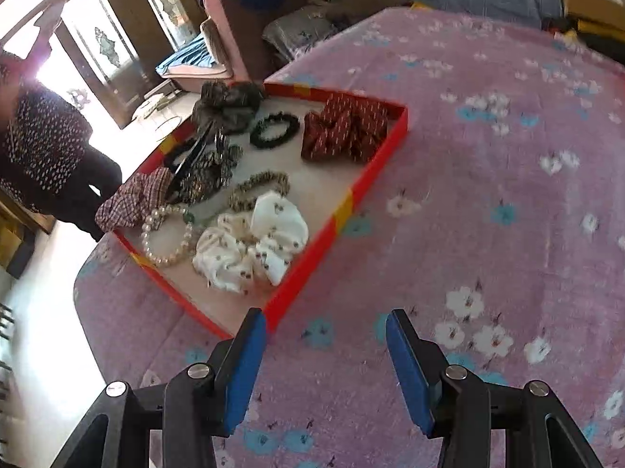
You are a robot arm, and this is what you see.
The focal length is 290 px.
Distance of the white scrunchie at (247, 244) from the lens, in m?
0.214 metres, roughly.

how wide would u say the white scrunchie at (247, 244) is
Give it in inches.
It's about 3.1 inches across.

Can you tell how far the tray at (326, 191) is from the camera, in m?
Around 0.256 metres.

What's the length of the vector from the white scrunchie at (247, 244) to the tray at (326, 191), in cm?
Straight line: 8.6 centimetres.

